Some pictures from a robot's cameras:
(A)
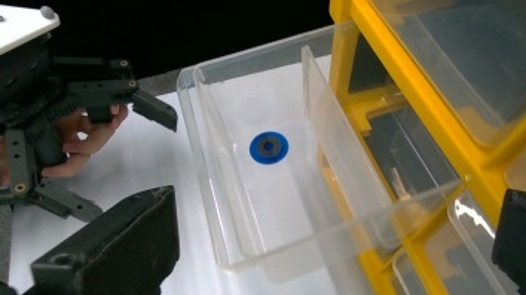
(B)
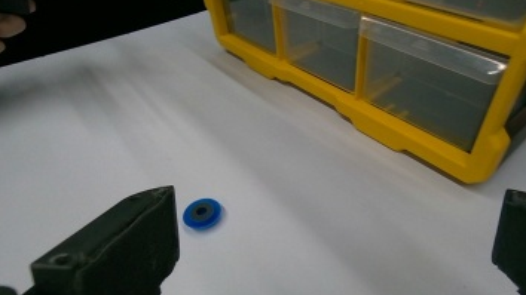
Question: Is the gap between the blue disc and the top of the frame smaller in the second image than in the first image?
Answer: No.

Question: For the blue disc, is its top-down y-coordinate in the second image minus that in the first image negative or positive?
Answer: Positive.

